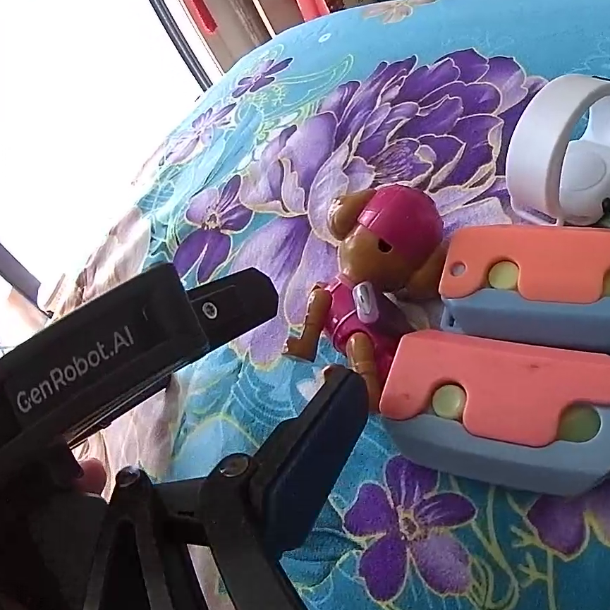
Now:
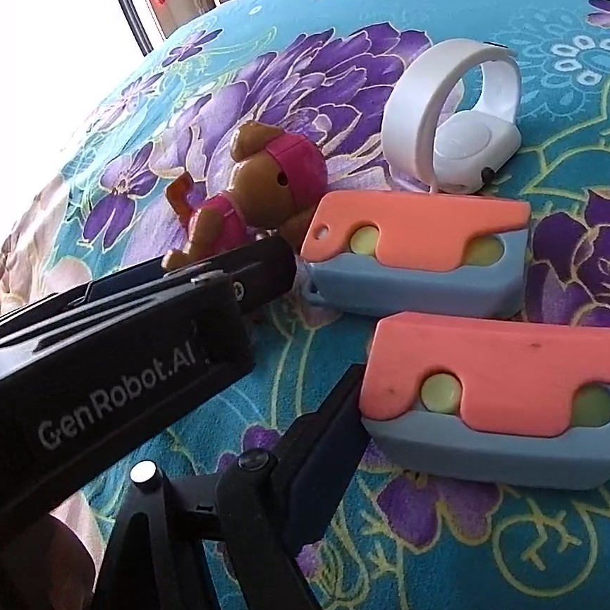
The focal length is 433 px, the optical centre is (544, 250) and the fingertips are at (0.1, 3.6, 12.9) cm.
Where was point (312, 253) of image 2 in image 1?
[450, 290]
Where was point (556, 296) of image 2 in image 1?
out of view
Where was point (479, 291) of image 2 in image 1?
out of view
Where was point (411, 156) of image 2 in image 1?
[541, 192]
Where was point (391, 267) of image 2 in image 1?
[534, 301]
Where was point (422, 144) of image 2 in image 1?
[551, 181]
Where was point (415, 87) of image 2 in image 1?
[539, 126]
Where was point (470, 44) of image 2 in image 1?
[585, 81]
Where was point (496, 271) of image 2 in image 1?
out of view
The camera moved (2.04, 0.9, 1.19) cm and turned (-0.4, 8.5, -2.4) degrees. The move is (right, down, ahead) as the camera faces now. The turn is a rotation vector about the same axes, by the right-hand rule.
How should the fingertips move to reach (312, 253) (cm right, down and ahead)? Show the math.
Match in image 1: (450, 290)
Lens distortion: too large to triangulate
Estimated depth ~ 11.8 cm
Right of the camera ~ -7.1 cm
Down from the camera ~ 0.1 cm
Offset = (right, down, depth) - fingertips = (-7.1, 0.1, 11.8) - (0.1, 3.6, 12.9) = (-7.2, -3.5, -1.1) cm
Is that point where the fingertips would close? no
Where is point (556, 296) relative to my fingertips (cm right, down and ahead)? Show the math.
Match in image 1: out of view, so can't triangulate
Estimated depth ~ 13.4 cm
Right of the camera = (x - centre x) * depth / focal length = (556 - 544) * 13.4 / 433 = 0.4 cm
Down from the camera = (y - centre y) * depth / focal length = (296 - 250) * 13.4 / 433 = 1.4 cm
Offset = (right, down, depth) - fingertips = (0.4, 1.4, 13.4) - (0.1, 3.6, 12.9) = (0.3, -2.2, 0.5) cm
Is that point where the fingertips would close? no
